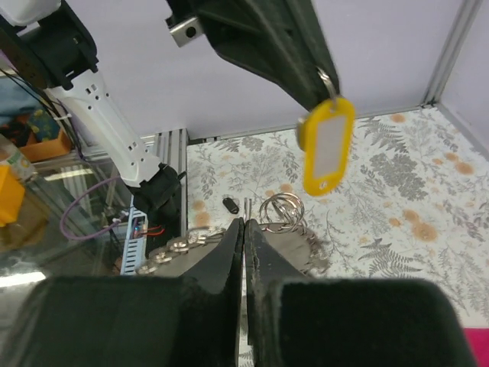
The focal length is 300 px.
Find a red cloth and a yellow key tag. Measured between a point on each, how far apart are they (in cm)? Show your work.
Red cloth: at (476, 340), depth ≈ 44.2 cm
Yellow key tag: at (325, 137), depth ≈ 12.1 cm
Difference across the image ≈ 39.8 cm
Depth difference = 44.2 - 12.1 = 32.1 cm
Total distance = √(difference across the image² + depth difference²) = √(39.8² + 32.1²) = 51.1 cm
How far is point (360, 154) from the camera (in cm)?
73.5
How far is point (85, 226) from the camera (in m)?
0.663
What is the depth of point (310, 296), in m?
0.033
